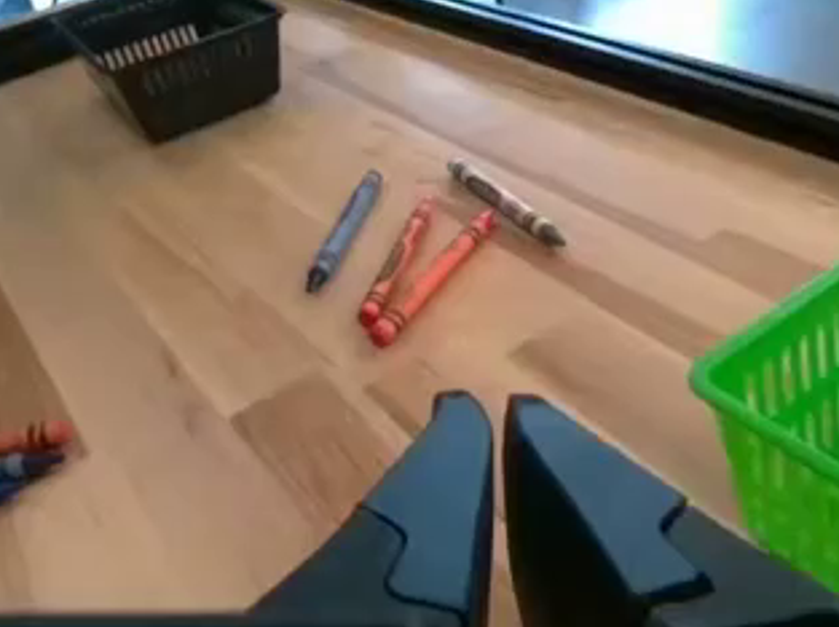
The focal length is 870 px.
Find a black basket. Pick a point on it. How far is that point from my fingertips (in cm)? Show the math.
Where the fingertips would meet: at (504, 430), depth: about 10.9 cm
Black basket: at (132, 36), depth: about 61.3 cm
Forward = object depth - fingertip depth = 61.3 - 10.9 = 50.4 cm
Right of the fingertips: about -21.4 cm
Down from the fingertips: about -19.3 cm
Straight-line distance = sqrt(forward^2 + right^2 + down^2) = sqrt(50.4^2 + (-21.4)^2 + (-19.3)^2) = 58.1 cm
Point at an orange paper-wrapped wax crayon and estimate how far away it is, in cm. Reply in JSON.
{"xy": [44, 438], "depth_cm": 30.7}
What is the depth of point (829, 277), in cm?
22.7
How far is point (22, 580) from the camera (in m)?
0.263
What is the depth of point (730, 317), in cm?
30.8
